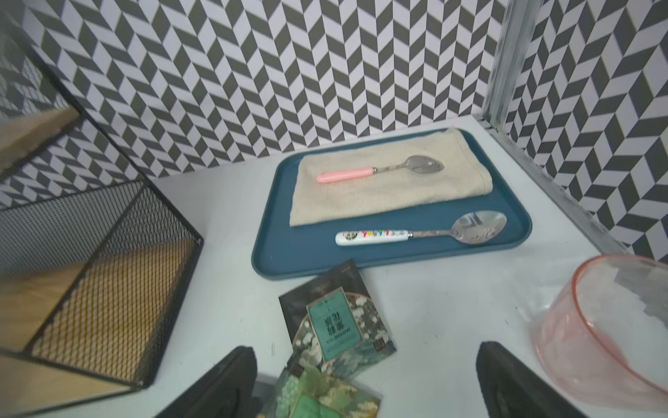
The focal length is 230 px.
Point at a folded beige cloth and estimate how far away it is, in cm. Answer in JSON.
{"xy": [391, 202], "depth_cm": 30.6}
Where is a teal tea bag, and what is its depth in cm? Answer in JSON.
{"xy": [336, 325], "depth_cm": 21.2}
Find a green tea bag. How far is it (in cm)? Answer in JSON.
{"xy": [325, 398], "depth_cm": 17.4}
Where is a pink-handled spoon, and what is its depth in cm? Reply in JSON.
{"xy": [347, 176], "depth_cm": 35.4}
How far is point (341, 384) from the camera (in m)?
0.183
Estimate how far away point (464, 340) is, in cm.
20.1
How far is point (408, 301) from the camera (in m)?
0.228
